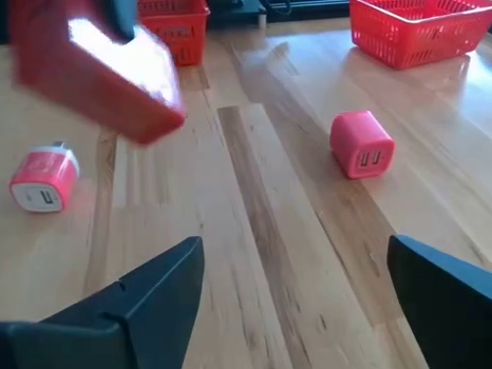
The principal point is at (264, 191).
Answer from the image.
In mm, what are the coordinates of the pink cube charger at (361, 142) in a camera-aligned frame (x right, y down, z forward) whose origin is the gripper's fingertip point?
(51, -50, 124)
